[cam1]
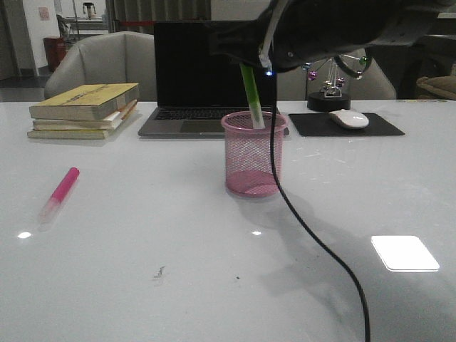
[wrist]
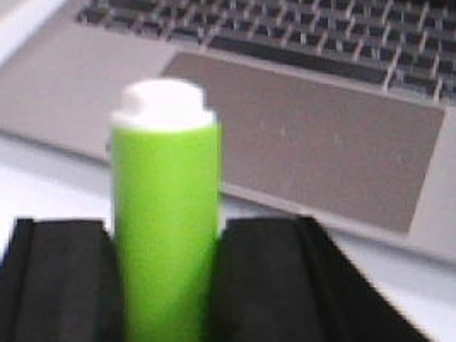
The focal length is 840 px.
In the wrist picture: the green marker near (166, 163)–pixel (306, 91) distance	316 mm
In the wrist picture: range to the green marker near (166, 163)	102 mm
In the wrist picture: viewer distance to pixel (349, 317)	92 mm
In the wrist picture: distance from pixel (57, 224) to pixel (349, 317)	37 mm
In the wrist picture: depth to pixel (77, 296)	93 mm
